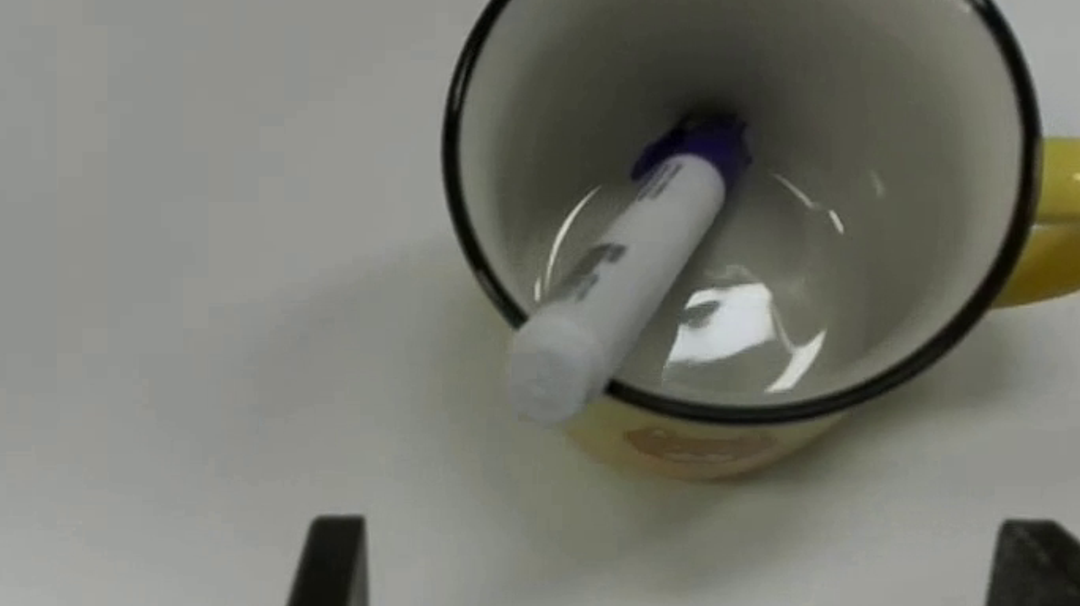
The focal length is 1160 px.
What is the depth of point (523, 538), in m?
0.266
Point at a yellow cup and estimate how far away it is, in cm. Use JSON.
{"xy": [888, 115], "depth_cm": 22.2}
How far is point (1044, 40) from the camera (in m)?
0.279
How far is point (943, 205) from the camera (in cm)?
20.9
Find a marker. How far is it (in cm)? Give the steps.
Location: (627, 267)
Edge pixels: (596, 242), (668, 290)
Apparent span = √((668 − 596)² + (290 − 242)²) = 87 px
Actual span ≈ 1.5 cm
Depth = focal length × actual span ÷ apparent span = 1160 × 1.5 ÷ 87 = 20.0 cm
